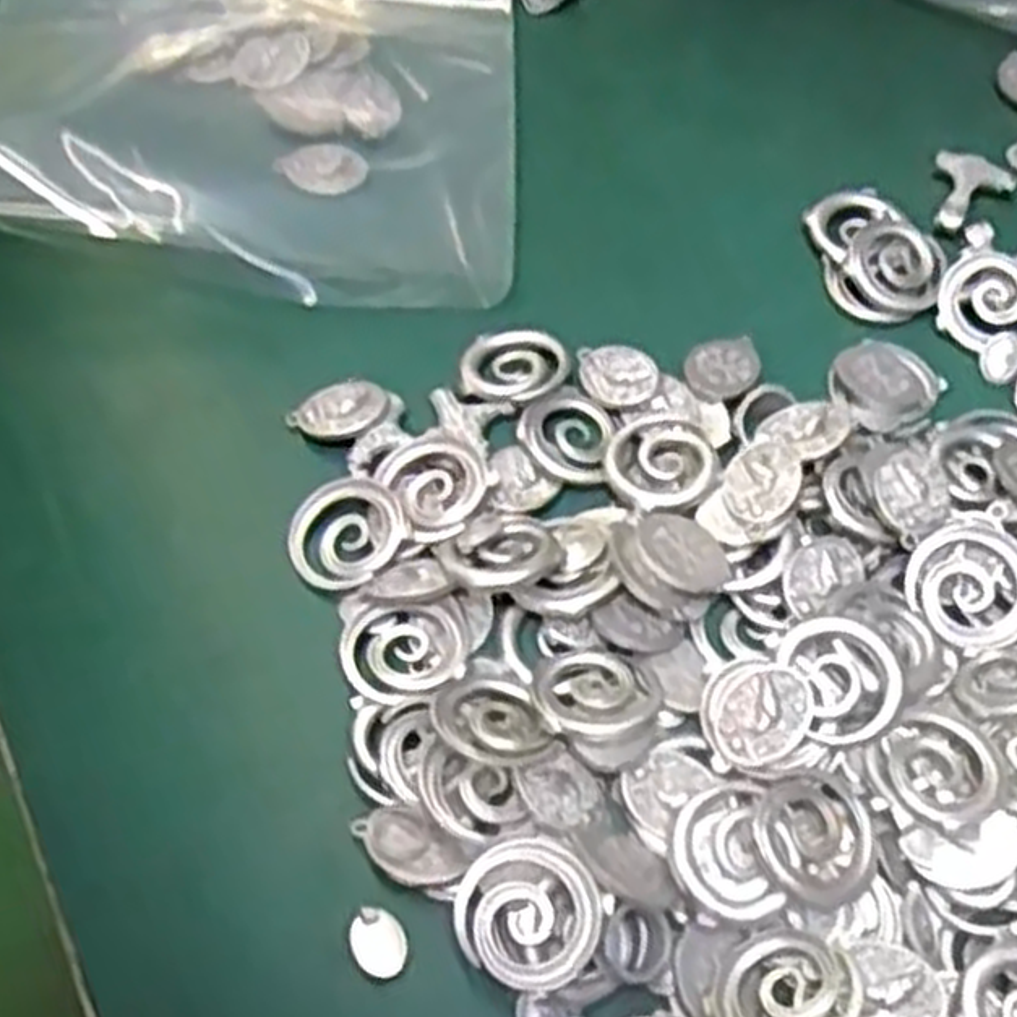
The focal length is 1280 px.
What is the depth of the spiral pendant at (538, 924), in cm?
34.7
